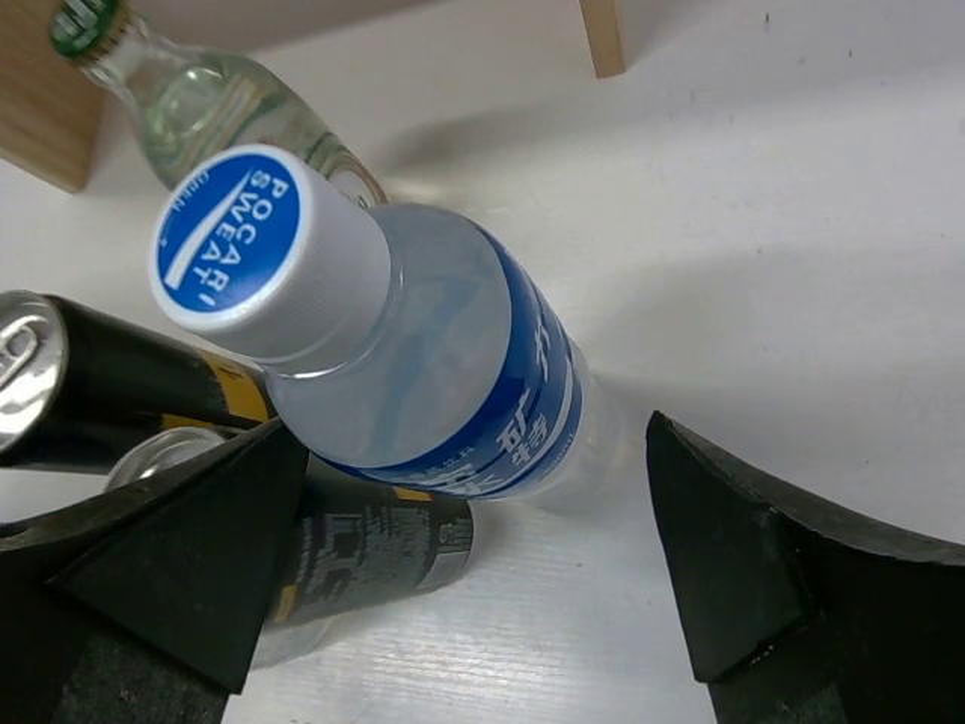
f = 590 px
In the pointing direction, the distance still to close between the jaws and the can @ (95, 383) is 30 mm.
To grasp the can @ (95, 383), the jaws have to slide left.
